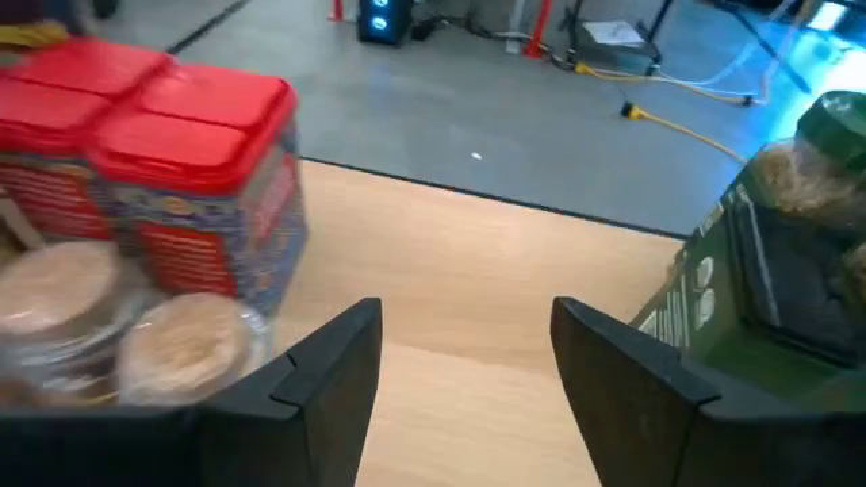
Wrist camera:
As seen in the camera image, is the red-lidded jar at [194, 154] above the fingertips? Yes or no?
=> Yes.
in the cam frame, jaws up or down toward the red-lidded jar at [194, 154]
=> Up.
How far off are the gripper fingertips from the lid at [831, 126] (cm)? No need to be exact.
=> Approximately 14 cm.
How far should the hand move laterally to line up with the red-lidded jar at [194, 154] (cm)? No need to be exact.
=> 8 cm to the left.
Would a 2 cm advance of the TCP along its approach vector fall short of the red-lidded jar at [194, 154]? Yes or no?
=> Yes.
